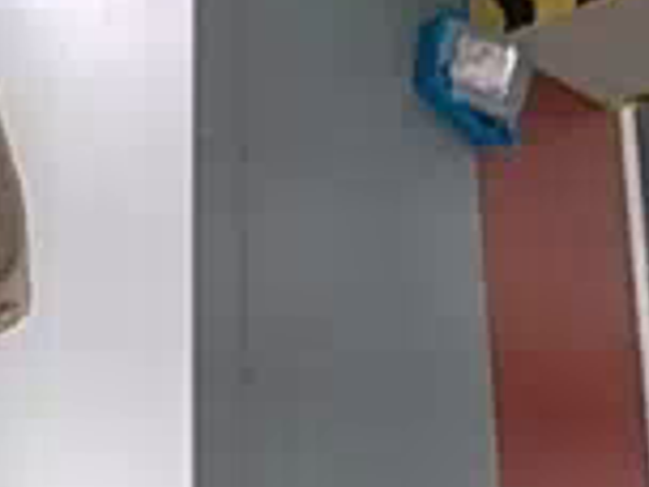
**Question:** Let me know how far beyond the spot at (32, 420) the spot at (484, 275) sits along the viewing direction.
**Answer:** 182 centimeters

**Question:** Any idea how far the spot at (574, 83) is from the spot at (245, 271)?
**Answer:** 145 centimeters

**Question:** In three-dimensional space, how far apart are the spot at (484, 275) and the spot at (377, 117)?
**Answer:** 48 centimeters

